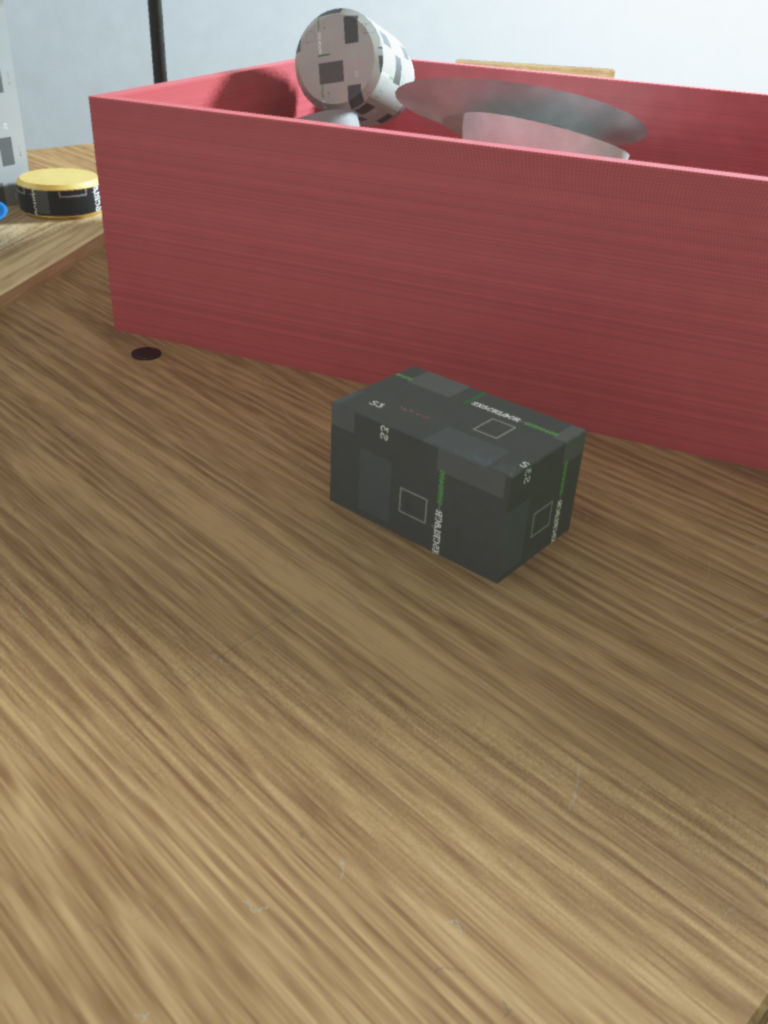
Q: Checking: how far is the can located at (59, 194) from my camera right now, in inches?
A: 36.4 inches
Q: Checking: how far is the jar located at (352, 66) from my camera right now, in inches?
A: 31.1 inches
Q: Checking: how far is the coin located at (146, 353) from my camera right now, in inches?
A: 27.0 inches
Q: Checking: how far is point (311, 324) from my camera right now, in inches?
A: 25.9 inches
Q: Checking: how far is point (140, 80) from my camera right now, in inches?
A: 116.6 inches
Q: Checking: how far is the plate located at (518, 104) from my camera right now, in inches?
A: 27.8 inches
Q: How far into the scene is point (309, 508), counting from the camera, in inches?
A: 20.3 inches
